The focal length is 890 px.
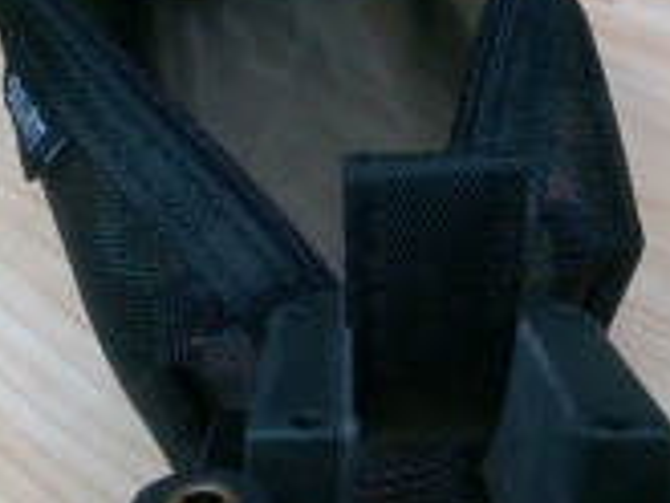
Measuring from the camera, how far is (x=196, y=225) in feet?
0.342

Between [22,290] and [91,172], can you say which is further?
[22,290]

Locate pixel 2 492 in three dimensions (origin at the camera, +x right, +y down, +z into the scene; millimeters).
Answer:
(-61, 44, 158)

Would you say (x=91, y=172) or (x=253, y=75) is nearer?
(x=91, y=172)

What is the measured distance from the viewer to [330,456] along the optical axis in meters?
0.072

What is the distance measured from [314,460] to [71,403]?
0.112 metres

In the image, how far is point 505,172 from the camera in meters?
0.087

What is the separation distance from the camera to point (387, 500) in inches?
5.31

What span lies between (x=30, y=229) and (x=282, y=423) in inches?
5.89

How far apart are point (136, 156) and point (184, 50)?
151 mm

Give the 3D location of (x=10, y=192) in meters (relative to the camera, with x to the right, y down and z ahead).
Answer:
(-0.079, -0.014, 0.216)

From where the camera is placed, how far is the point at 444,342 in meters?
0.095

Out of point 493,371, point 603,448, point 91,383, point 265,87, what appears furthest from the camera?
point 265,87

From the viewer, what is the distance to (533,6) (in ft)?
0.398

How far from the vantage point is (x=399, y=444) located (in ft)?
0.355

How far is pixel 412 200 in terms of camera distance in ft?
0.289

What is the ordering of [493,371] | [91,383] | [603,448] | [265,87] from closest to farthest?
[603,448]
[493,371]
[91,383]
[265,87]

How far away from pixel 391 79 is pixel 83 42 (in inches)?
5.15

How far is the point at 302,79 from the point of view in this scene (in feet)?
0.793

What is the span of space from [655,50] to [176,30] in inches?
5.23

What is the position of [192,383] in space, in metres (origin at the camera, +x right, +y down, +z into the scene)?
(-0.018, 0.017, 0.109)

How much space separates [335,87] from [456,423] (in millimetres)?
152

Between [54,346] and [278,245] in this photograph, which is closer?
[278,245]
